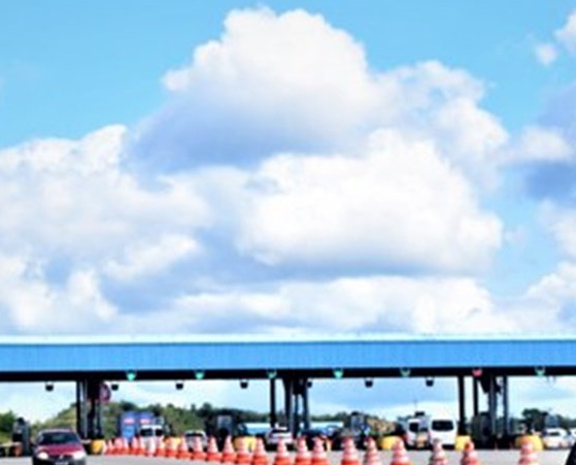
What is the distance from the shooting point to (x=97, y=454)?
79.4m

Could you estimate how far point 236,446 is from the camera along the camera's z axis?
2551 inches

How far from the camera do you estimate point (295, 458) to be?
169 feet

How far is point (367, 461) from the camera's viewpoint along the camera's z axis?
43605 millimetres

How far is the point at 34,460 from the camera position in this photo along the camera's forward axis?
48023mm

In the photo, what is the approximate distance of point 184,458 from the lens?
67115mm
